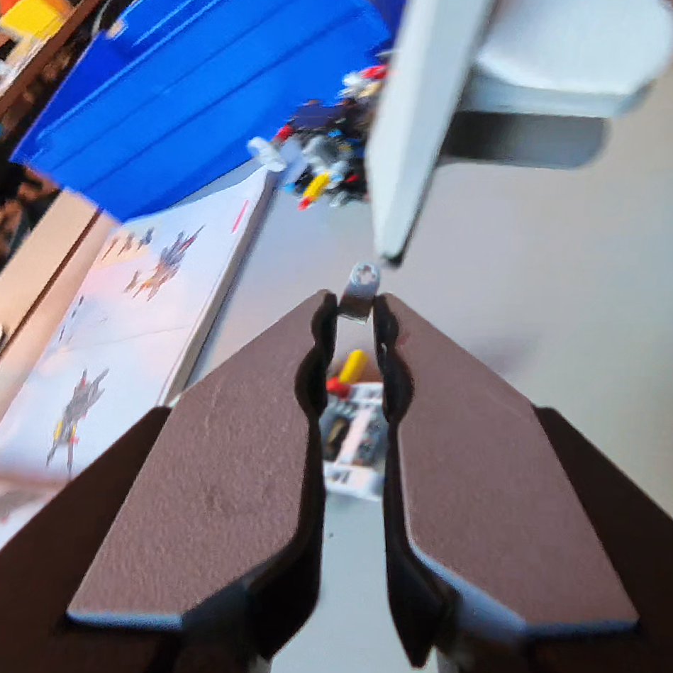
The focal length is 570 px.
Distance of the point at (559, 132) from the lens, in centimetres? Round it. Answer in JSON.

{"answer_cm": 16}

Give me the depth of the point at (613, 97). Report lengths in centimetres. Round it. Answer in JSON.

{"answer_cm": 13}

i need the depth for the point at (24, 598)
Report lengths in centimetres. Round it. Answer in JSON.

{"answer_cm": 7}

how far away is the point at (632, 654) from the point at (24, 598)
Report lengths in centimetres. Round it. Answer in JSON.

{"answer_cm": 7}

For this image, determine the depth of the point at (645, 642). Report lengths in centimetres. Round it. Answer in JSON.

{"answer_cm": 6}

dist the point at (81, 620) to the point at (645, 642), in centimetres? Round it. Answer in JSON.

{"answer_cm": 6}

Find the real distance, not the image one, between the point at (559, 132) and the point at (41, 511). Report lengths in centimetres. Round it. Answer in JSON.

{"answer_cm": 16}

